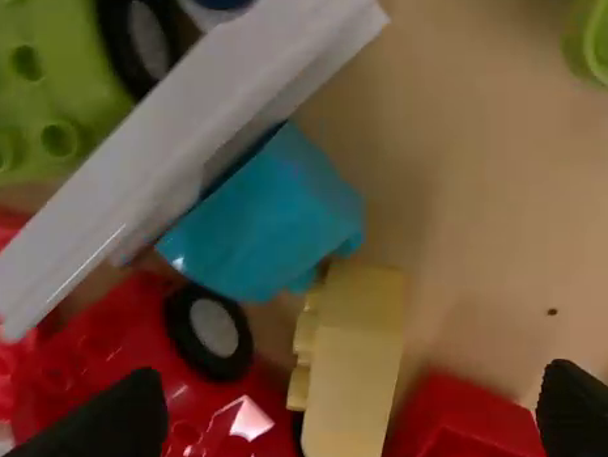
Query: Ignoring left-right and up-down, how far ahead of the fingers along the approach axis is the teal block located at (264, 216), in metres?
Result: Around 0.024 m to go.
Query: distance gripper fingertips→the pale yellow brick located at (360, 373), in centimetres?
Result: 1.5 cm, roughly.
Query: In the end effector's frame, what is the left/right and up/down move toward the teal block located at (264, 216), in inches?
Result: It's 0.7 in left and 1.0 in up in the gripper's frame.
